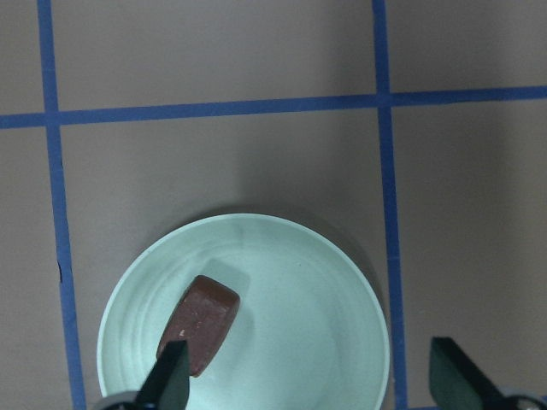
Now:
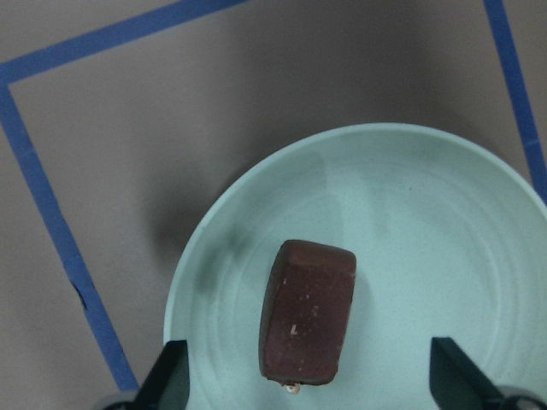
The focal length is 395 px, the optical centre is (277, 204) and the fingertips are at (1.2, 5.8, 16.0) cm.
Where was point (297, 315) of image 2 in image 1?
[187, 324]
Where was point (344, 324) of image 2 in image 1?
[218, 340]
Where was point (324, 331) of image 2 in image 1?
[202, 340]
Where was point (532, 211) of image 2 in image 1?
[371, 304]
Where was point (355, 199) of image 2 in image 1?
[261, 261]
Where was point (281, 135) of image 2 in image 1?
[224, 205]
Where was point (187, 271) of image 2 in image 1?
[131, 276]
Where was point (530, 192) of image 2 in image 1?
[369, 291]
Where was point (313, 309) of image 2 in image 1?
[197, 323]
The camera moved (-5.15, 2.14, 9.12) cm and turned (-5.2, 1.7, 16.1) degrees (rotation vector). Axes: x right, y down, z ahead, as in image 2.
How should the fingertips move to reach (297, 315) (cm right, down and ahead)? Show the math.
In image 1: (187, 324)
Lens distortion: small
With the camera's turn undone = (187, 324) rotated by (5.2, -1.7, -16.1) degrees = (208, 308)
Disparity in x = 208 - 297 = -89 px
Pixels from centre = 208 - 277 = -69 px
Depth = (focal length * move right - pixels from centre * move ahead) / disparity = (395 * (-5.15) - (-69) * 9.12) / (-89) = (-2034.25 - (-629.28)) / (-89) = -1404.97 / (-89) = 15.8 cm
Right of the camera = (x - centre x) * depth / focal length = (297 - 277) * 15.8 / 395 = 0.8 cm
Down from the camera = (y - centre y) * depth / focal length = (315 - 204) * 15.8 / 395 = 4.4 cm
Offset = (right, down, depth) - fingertips = (0.8, 4.4, 15.8) - (1.2, 5.8, 16.0) = (-0.4, -1.4, -0.2) cm
If I closed now, would that point be between the fingertips? maybe
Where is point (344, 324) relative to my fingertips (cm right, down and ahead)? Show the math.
In image 1: (218, 340)
Lens distortion: small
With the camera's turn undone = (218, 340) rotated by (5.2, -1.7, -16.1) degrees = (242, 314)
Disparity in x = 242 - 344 = -102 px
Pixels from centre = 242 - 277 = -35 px
Depth = (focal length * move right - pixels from centre * move ahead) / disparity = (395 * (-5.15) - (-35) * 9.12) / (-102) = (-2034.25 - (-319.2)) / (-102) = -1715.05 / (-102) = 16.8 cm
Right of the camera = (x - centre x) * depth / focal length = (344 - 277) * 16.8 / 395 = 2.8 cm
Down from the camera = (y - centre y) * depth / focal length = (324 - 204) * 16.8 / 395 = 5.1 cm
Offset = (right, down, depth) - fingertips = (2.8, 5.1, 16.8) - (1.2, 5.8, 16.0) = (1.6, -0.7, 0.8) cm
If I closed now, would that point be between the fingertips? maybe
